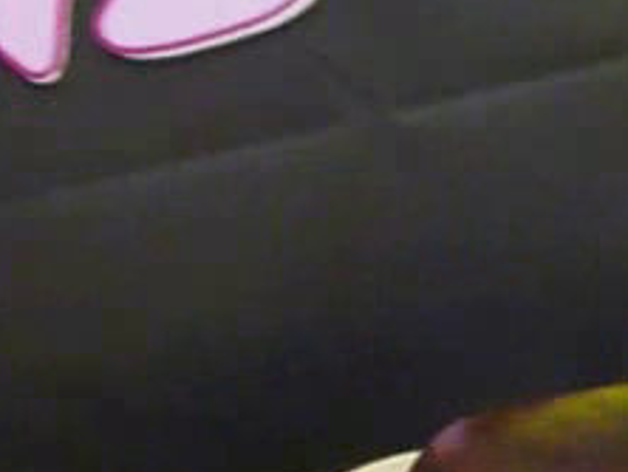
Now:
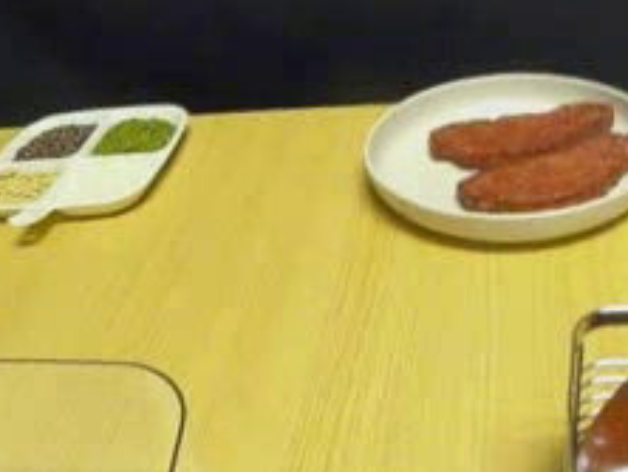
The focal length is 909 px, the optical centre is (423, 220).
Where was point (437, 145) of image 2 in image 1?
out of view
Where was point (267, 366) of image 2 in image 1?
out of view
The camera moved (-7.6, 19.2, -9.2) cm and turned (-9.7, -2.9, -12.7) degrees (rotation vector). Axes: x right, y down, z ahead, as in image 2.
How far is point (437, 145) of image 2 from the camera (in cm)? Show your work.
Same point in image 1: out of view, so can't triangulate
Depth ≈ 63.8 cm
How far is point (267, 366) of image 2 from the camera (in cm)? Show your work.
Same point in image 1: out of view, so can't triangulate
Depth ≈ 46.6 cm
